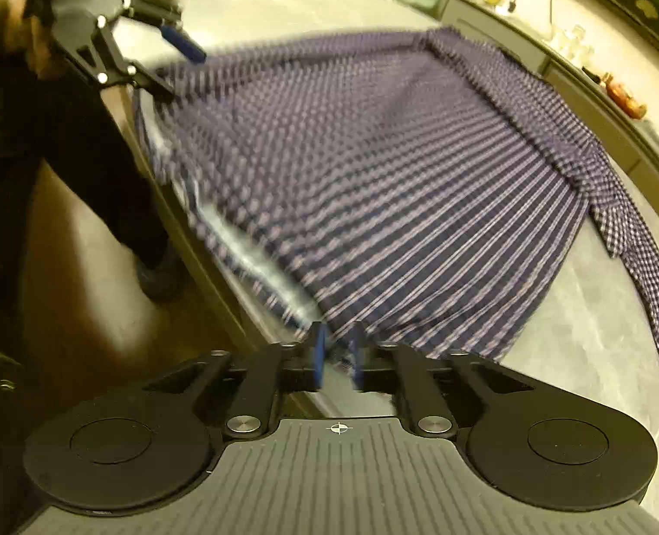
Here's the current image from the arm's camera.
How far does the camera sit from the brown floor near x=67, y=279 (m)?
The camera is 0.744 m from the brown floor near x=67, y=279.
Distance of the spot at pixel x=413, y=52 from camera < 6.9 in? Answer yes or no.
No.
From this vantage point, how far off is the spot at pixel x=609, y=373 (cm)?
17.6 cm.
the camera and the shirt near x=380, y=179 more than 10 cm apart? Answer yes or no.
Yes.
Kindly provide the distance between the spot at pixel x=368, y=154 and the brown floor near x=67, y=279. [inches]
approx 38.3 in
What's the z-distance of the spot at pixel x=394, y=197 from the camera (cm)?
Its depth is about 22.6 cm.
